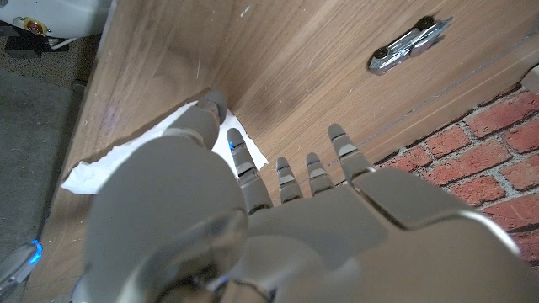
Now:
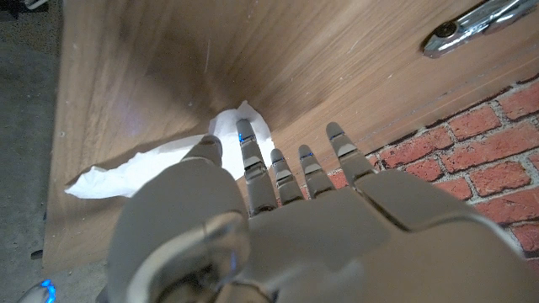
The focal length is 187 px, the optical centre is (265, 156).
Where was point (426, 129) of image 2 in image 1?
[406, 148]
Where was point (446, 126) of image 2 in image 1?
[424, 145]
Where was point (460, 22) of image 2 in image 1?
[390, 47]
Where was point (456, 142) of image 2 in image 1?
[435, 160]
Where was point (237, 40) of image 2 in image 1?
[219, 54]
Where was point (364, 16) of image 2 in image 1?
[312, 40]
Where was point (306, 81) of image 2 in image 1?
[278, 90]
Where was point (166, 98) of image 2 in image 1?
[167, 97]
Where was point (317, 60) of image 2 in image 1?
[284, 72]
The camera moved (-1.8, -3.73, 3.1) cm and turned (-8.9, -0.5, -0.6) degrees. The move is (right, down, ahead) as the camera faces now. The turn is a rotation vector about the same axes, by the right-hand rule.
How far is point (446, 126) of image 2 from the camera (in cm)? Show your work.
In image 1: (424, 145)
Lens distortion: small
Without the rotation = (424, 145) rotated by (8.9, 0.5, 0.6) degrees = (430, 117)
Disparity in x = 430 - 446 = -16 px
Pixels from centre = 430 - 265 = 165 px
Depth = (focal length · move right - pixels from centre · move ahead) / disparity = (187 · (-1.8) - 165 · 3.1) / (-16) = (-336.6 - 511.5) / (-16) = -848.1 / (-16) = 53.0 cm
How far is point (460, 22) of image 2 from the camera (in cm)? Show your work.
In image 1: (390, 47)
Lens distortion: small, but non-square pixels can throw off triangulation
Depth ≈ 15.1 cm
